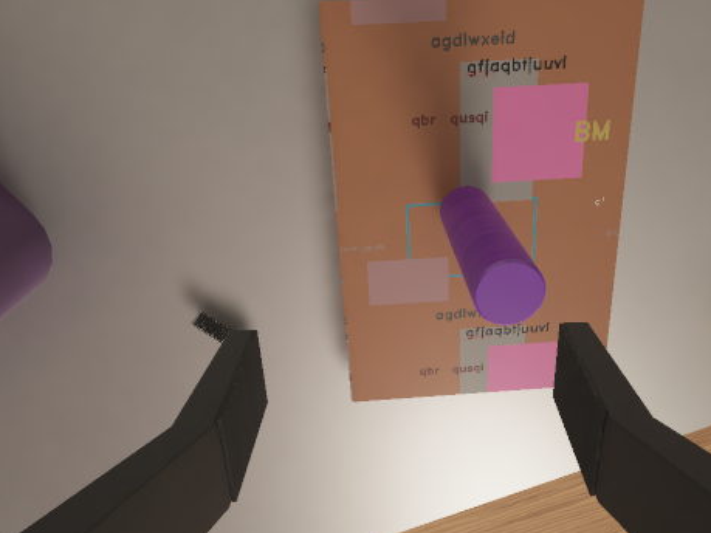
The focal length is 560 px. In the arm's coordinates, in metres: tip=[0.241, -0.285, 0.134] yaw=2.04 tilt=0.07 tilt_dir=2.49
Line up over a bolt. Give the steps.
Bolt: pixel (211, 326)
Going straight down, the gripper lands at: (381, 172)
Offset right in the picture ≈ -0.094 m
Offset up in the picture ≈ -0.084 m
Picture right, in the arm's axes = (cos(yaw), sin(yaw)) = (cos(2.04), sin(2.04)) = (-0.452, 0.892)
Picture up, in the arm's axes = (-sin(yaw), cos(yaw)) = (-0.892, -0.452)
Move = offset right × picture right + offset up × picture up = -0.094 × (-0.452, 0.892) + (-0.084) × (-0.892, -0.452) = (0.117, -0.046) m
Target = tip + move = (0.241, -0.285) + (0.117, -0.046) = (0.358, -0.331) m
Length of the move = √(0.117² + (-0.046)²) = 0.126 m
Lined up to begin with (within 0.02 m)? 0.126 ≥ 0.02, so no
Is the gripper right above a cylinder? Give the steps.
Cylinder: pixel (491, 257)
Going straight down, the gripper lands at: (381, 172)
Offset right in the picture ≈ 0.036 m
Offset up in the picture ≈ -0.009 m
Picture right, in the arm's axes = (cos(yaw), sin(yaw)) = (cos(2.04), sin(2.04)) = (-0.452, 0.892)
Picture up, in the arm's axes = (-sin(yaw), cos(yaw)) = (-0.892, -0.452)
Move = offset right × picture right + offset up × picture up = 0.036 × (-0.452, 0.892) + (-0.009) × (-0.892, -0.452) = (-0.008, 0.036) m
Target = tip + move = (0.241, -0.285) + (-0.008, 0.036) = (0.233, -0.249) m
Length of the move = √((-0.008)² + 0.036²) = 0.037 m
Lined up (within 0.02 m)? 0.037 ≥ 0.02, so no
